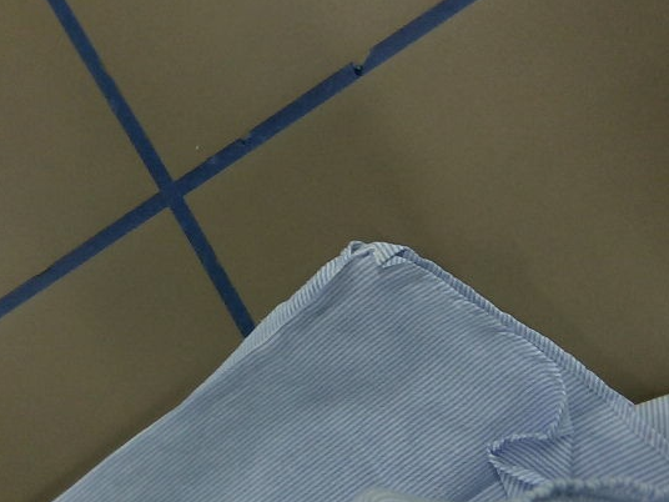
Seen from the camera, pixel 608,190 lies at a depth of 11 in.
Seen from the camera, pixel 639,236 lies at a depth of 11 in.
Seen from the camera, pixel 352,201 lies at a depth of 12 in.
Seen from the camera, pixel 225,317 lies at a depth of 13 in.
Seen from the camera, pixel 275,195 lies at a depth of 12 in.
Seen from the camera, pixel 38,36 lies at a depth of 14 in.
